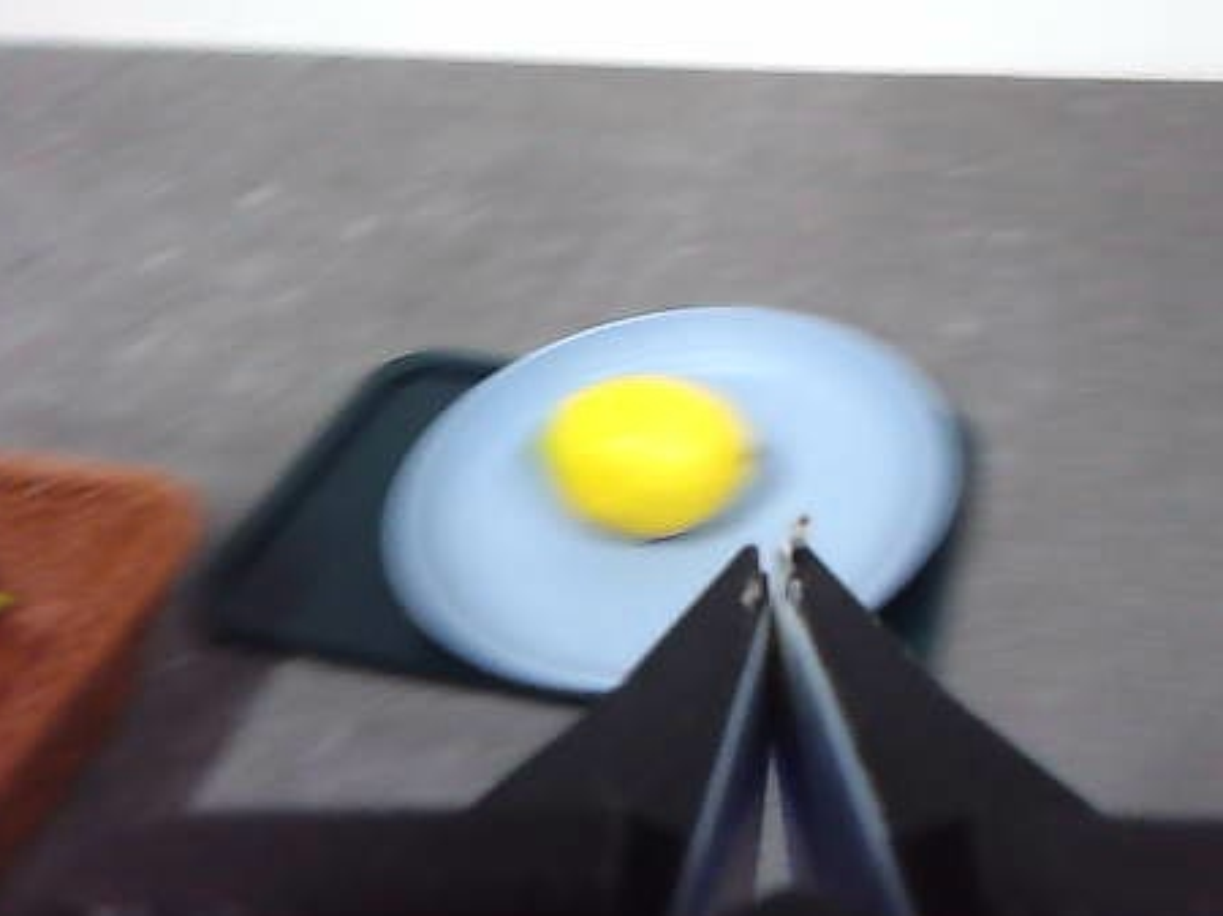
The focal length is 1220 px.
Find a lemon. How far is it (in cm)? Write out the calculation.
Position in the image: (648, 455)
Edge pixels: (544, 456), (754, 456)
Apparent size = 754 − 544 = 210 px
True size ≈ 7.3 cm
Distance = focal length × true size / apparent size = 1220 × 7.3 / 210 = 42.4 cm
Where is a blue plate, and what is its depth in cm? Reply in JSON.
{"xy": [550, 602], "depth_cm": 42.3}
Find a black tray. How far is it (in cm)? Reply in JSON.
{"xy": [297, 583], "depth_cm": 44.5}
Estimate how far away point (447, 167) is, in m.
0.716
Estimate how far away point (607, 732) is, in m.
0.089
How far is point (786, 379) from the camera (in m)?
0.503
